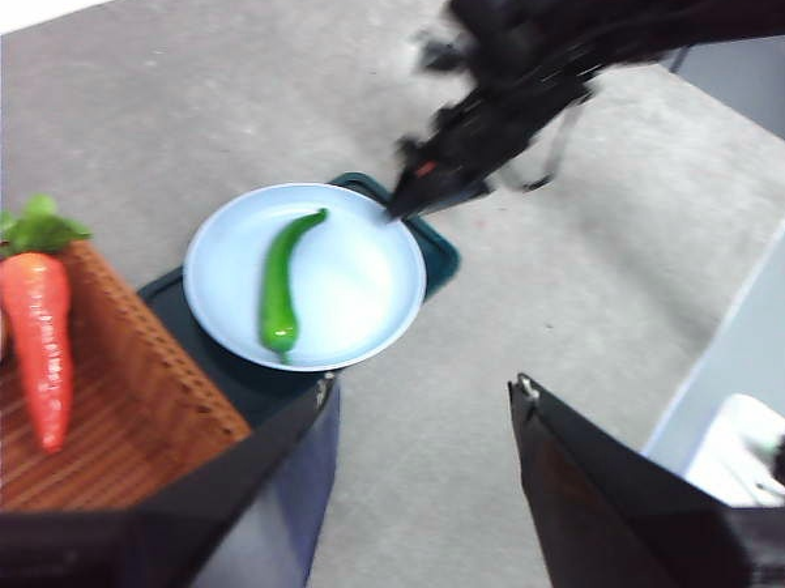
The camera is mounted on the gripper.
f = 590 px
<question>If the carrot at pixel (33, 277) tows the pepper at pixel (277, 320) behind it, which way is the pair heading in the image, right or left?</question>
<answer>left</answer>
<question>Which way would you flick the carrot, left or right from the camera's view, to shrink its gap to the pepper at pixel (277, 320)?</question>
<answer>right</answer>
